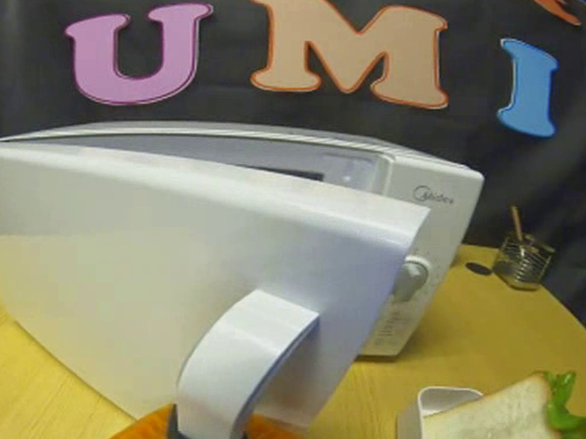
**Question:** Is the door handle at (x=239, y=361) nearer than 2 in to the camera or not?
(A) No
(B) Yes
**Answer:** (A)

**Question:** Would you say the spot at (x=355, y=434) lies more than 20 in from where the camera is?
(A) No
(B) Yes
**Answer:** (A)

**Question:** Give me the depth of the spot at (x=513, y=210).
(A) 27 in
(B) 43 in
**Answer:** (A)

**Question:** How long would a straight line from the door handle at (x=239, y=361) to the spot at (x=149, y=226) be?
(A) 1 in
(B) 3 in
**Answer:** (B)

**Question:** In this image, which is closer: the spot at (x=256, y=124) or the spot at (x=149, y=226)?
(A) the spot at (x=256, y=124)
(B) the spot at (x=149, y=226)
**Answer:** (B)

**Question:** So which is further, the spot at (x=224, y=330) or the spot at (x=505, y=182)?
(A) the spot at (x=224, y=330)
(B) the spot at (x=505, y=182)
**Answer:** (B)

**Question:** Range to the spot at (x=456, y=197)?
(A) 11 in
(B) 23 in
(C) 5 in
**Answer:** (A)

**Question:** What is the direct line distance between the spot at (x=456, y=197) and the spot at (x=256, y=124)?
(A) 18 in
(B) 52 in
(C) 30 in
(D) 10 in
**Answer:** (A)

